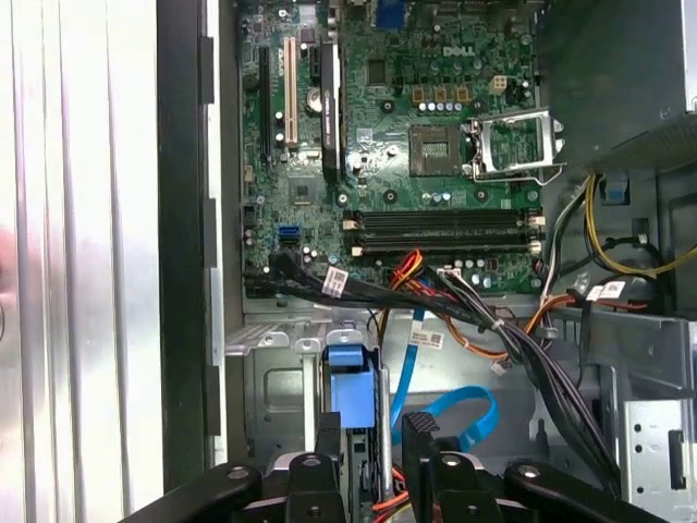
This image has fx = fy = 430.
Q1. Which has the lower depth value, the spot at pixel (x=682, y=170) or the disk @ (x=351, y=386)?
A1. disk @ (x=351, y=386)

Q2. The spot at pixel (x=450, y=461) vs the green motherboard @ (x=384, y=187), which is nearer the lens?
A2. spot at pixel (x=450, y=461)

Q3. depth from camera for the spot at pixel (x=261, y=230)
Answer in meters. Digits only.
A3. 0.349

Q4. depth from camera for the spot at pixel (x=45, y=214)
Answer in meters. Digits only.
A4. 0.363

